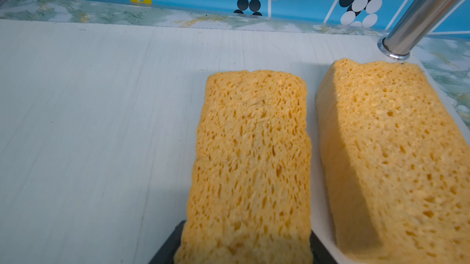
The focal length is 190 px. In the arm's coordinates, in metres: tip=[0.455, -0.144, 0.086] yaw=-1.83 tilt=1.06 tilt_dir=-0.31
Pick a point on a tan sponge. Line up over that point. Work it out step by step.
Tan sponge: pixel (255, 130)
Where the gripper would land: (240, 230)
Gap right in the image: about 0.005 m
Gap up in the image: about 0.036 m
Image right, in the arm's axes = (cos(yaw), sin(yaw)) = (cos(-1.83), sin(-1.83)) = (-0.256, -0.967)
Image up, in the arm's axes = (-sin(yaw), cos(yaw)) = (0.967, -0.256)
Move = gap right * image right + gap up * image up = 0.005 * (-0.256, -0.967) + 0.036 * (0.967, -0.256) = (0.034, -0.014) m
Goal = tip + move = (0.455, -0.144) + (0.034, -0.014) = (0.489, -0.158) m
Distance to move = sqrt(0.034^2 + (-0.014)^2) = 0.037 m
Lined up before the move (within 0.02 m)? 0.037 >= 0.02, so no
